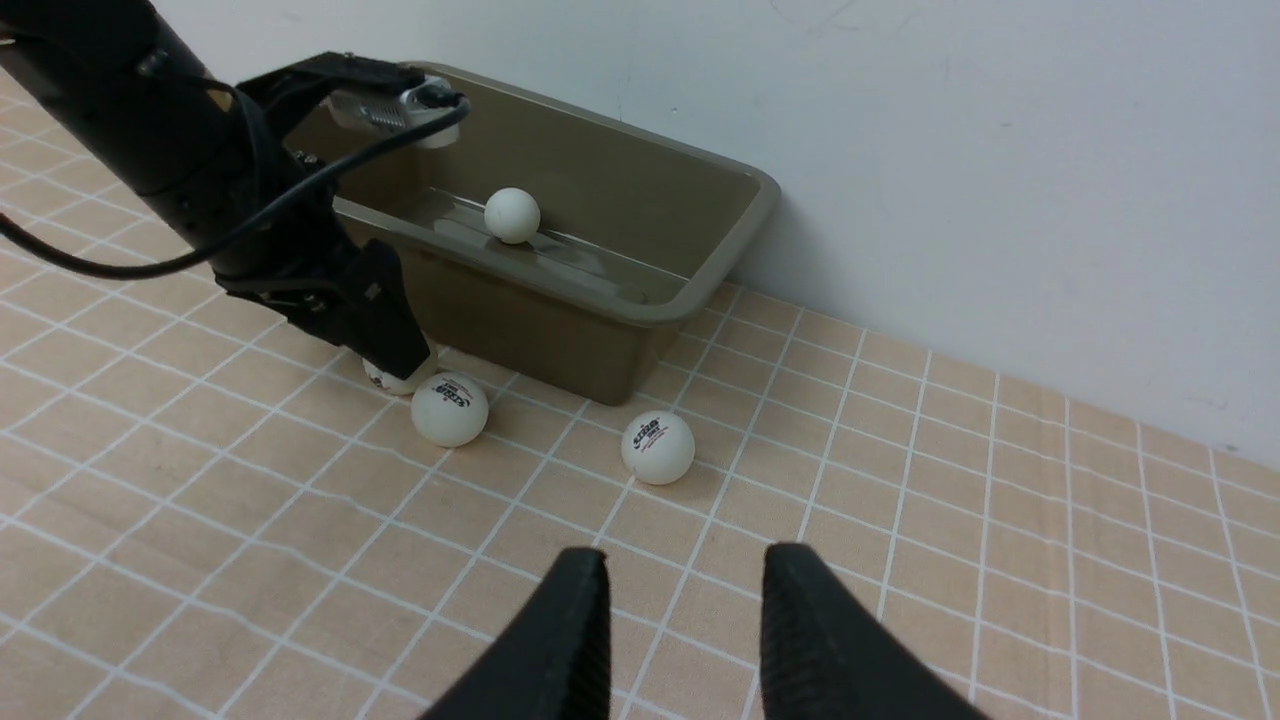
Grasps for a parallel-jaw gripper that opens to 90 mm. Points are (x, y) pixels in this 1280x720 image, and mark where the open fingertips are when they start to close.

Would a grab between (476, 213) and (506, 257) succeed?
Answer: No

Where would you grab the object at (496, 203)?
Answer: [[476, 219], [546, 244]]

